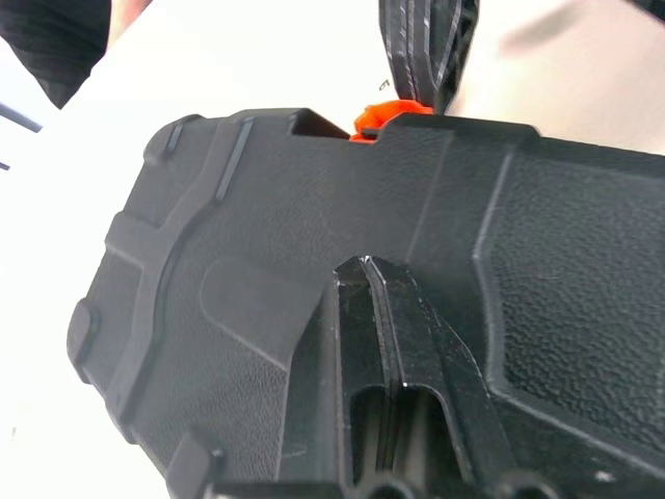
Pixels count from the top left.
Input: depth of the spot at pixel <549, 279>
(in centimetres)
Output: Depth: 8.9 cm.
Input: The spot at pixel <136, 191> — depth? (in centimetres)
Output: I'd say 21.9 cm.
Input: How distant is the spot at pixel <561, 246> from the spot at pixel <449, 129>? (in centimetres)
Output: That's roughly 4.3 cm.
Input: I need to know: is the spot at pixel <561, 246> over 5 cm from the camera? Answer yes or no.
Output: Yes
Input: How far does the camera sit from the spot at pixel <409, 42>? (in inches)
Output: I'd estimate 5.2 in.
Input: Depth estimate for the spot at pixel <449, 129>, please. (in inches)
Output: 4.4 in.
